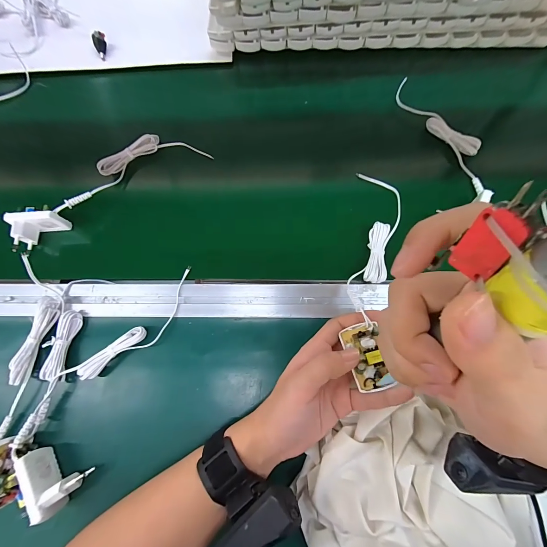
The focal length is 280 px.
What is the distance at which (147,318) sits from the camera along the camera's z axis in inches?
12.68

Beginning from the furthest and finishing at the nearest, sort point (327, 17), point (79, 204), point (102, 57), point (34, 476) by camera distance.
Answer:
point (102, 57) → point (327, 17) → point (79, 204) → point (34, 476)

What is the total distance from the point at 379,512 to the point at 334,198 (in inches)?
17.76

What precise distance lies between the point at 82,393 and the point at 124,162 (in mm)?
298

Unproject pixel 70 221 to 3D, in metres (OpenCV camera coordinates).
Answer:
(-0.266, -0.068, 0.365)

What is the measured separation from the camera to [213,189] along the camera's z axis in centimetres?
47.5

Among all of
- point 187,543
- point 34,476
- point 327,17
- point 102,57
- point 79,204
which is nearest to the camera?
point 187,543

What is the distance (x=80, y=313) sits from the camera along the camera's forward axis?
1.083 feet

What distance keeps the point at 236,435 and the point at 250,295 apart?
146 millimetres

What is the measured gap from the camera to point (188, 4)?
1.628 ft

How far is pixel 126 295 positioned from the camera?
34.3 centimetres

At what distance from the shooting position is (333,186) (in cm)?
52.4

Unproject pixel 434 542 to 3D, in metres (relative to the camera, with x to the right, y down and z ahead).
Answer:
(0.133, 0.222, 0.229)

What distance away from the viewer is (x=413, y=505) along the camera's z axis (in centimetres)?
23.9

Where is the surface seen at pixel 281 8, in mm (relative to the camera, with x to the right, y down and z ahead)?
(10, -360, 378)

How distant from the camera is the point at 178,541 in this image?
0.746 feet

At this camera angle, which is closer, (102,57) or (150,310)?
(150,310)

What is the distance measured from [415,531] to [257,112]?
23.15 inches

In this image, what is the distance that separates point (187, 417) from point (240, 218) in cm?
32.2

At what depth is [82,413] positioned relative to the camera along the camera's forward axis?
11.93 inches

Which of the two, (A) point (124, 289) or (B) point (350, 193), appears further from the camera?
(B) point (350, 193)

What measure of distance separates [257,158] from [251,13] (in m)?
0.195

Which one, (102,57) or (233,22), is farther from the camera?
(102,57)
